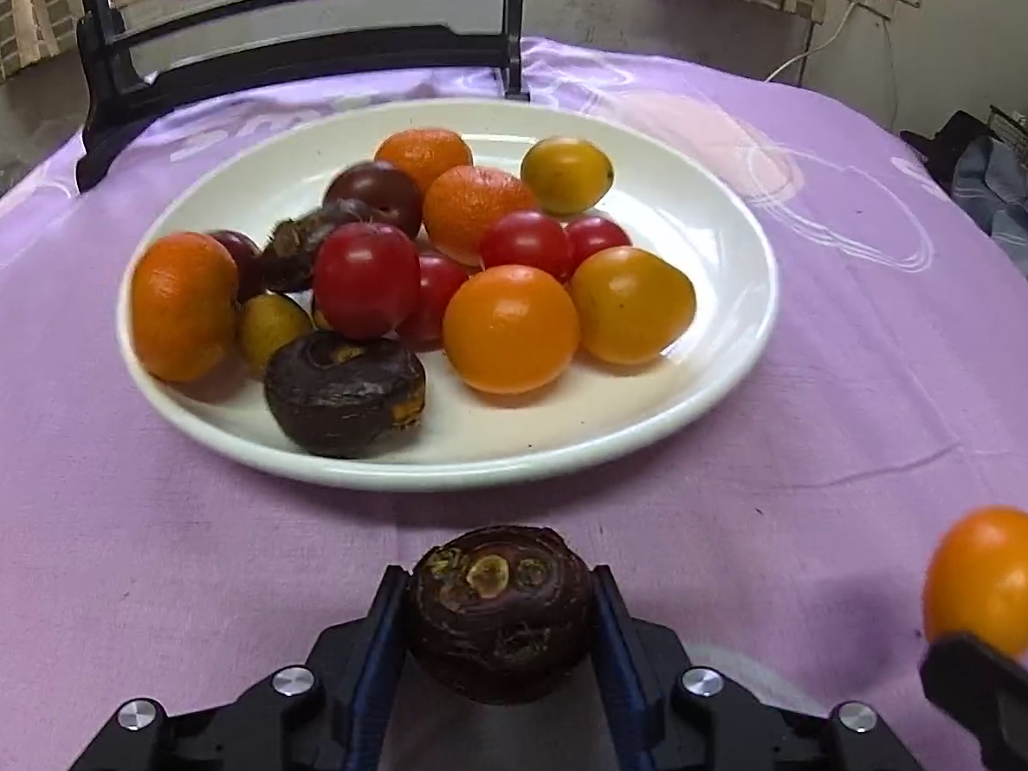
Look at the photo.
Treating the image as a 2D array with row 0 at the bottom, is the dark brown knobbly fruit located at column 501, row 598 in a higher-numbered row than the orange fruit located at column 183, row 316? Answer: no
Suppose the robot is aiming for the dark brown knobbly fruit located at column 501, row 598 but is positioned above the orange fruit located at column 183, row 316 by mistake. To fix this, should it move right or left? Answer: right
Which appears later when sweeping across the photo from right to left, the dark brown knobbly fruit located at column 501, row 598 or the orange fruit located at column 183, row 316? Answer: the orange fruit
